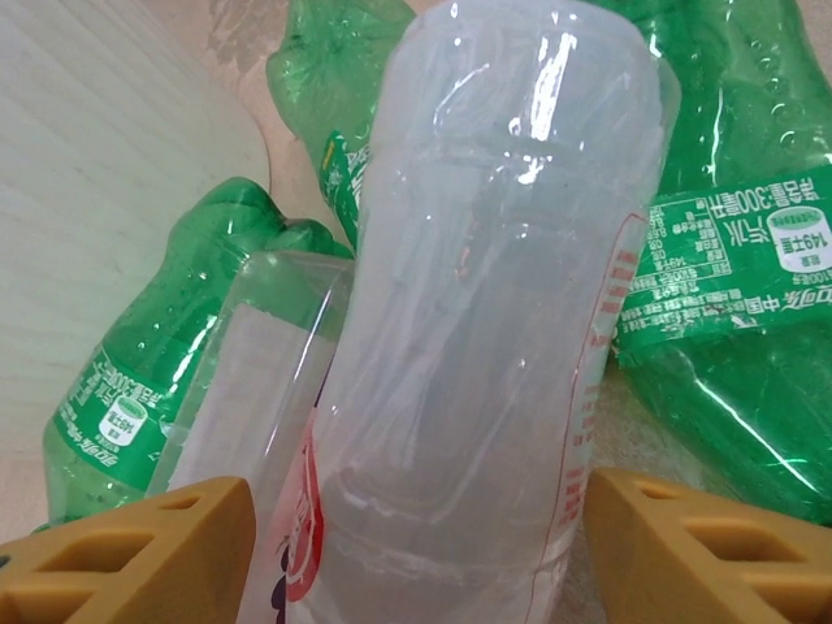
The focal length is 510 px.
toward the green bottle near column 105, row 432, the camera-relative depth direction for the red label near column 307, row 532: farther
direction to move the green bottle to reach the red label near column 307, row 532, left or right: right
Taking the green label near column 737, row 256 as reference, the red label near column 307, row 532 appears on the left side in the photo.
Vertical direction in the photo, the red label near column 307, row 532 to the green label near column 737, row 256: up.
In image terms, the vertical direction the green label near column 737, row 256 must move to reach the green bottle is down.
